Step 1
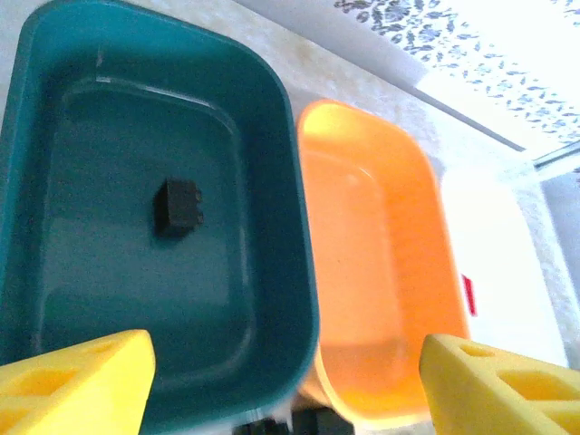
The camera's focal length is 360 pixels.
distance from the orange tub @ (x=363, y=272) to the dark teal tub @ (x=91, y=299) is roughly 23 cm
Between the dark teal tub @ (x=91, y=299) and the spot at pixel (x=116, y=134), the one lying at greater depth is the spot at pixel (x=116, y=134).
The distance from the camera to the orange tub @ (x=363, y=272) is 34 cm.
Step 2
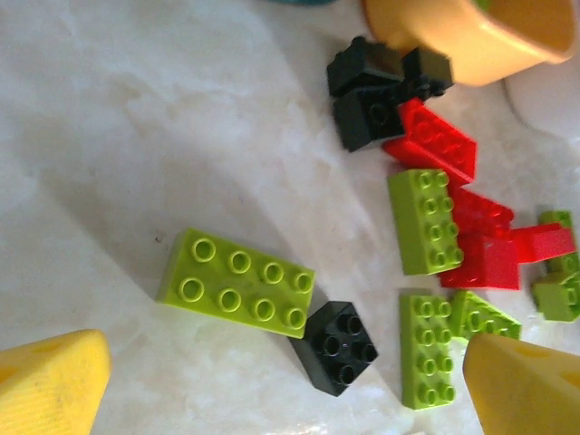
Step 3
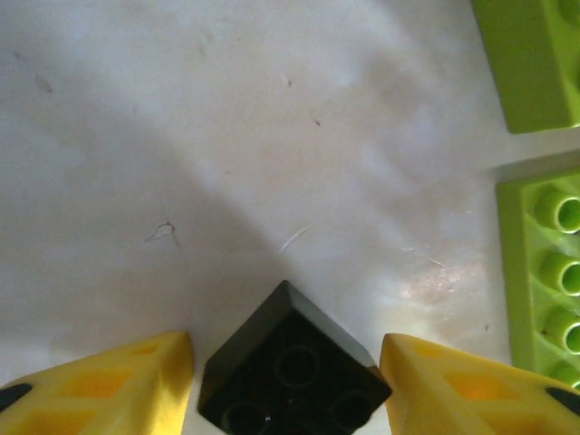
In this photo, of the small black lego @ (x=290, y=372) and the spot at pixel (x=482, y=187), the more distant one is the spot at pixel (x=482, y=187).
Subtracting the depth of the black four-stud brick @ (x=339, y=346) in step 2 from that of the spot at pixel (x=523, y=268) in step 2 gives 13 cm.
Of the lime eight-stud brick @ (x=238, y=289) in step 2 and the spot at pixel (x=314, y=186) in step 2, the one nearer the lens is the lime eight-stud brick @ (x=238, y=289) in step 2.
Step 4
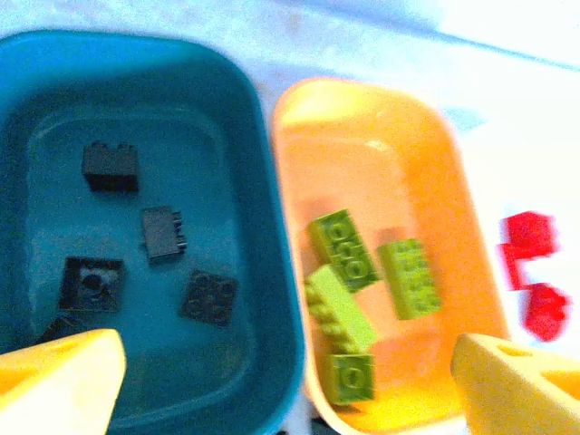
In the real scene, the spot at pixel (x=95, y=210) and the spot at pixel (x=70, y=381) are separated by 19 cm, point to point.
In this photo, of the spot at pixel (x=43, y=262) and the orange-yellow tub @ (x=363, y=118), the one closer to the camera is the spot at pixel (x=43, y=262).
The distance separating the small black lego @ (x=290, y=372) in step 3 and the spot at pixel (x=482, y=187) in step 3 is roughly 7 cm.
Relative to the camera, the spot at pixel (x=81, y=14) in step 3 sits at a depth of 8 cm.
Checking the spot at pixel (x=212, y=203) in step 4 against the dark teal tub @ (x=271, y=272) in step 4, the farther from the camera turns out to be the spot at pixel (x=212, y=203) in step 4.
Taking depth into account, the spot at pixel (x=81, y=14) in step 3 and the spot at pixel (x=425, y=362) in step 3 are 11 cm apart.
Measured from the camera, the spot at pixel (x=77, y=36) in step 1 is 22 cm away.
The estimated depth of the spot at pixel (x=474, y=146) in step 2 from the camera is 24 cm.
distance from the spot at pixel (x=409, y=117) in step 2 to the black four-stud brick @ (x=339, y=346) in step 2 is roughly 14 cm
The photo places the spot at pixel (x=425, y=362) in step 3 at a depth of 7 cm.
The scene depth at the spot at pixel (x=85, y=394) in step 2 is 8 cm.
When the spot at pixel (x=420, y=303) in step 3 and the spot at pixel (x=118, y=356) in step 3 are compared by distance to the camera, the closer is the spot at pixel (x=118, y=356) in step 3.
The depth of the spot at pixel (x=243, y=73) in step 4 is 24 cm.
